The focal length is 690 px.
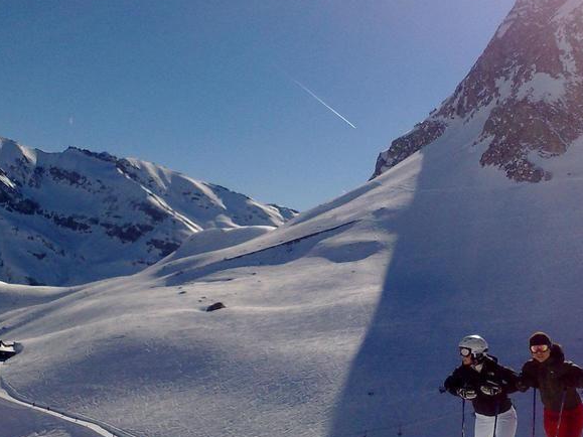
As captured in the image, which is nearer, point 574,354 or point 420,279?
point 574,354

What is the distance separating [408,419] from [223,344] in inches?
670

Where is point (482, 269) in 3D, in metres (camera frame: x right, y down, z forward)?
(15.69, 4.18, 56.90)

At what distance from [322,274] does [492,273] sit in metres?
16.1

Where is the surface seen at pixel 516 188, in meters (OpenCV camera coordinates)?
(24.46, -3.21, 75.15)

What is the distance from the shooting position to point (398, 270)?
6052 cm

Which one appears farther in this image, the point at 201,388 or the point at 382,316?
the point at 382,316

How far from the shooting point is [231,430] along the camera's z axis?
36.4 meters

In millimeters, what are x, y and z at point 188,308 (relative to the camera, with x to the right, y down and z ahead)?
(-8855, 7778, 59862)

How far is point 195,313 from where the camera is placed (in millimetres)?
56768

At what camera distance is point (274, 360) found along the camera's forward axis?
43898 millimetres

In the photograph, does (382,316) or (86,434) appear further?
(382,316)

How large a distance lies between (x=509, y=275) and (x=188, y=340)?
2528 centimetres

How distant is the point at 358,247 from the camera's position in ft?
229

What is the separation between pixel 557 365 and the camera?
1141 cm

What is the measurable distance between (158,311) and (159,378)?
15.8 meters

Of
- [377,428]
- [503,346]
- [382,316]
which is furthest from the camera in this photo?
[382,316]

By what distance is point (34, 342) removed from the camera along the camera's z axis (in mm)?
58760

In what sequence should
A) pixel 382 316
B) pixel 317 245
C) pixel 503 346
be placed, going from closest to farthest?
1. pixel 503 346
2. pixel 382 316
3. pixel 317 245

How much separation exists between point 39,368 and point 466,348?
43.3 meters

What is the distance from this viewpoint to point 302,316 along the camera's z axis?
172ft

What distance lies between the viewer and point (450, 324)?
47.2 metres

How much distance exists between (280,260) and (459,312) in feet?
97.7
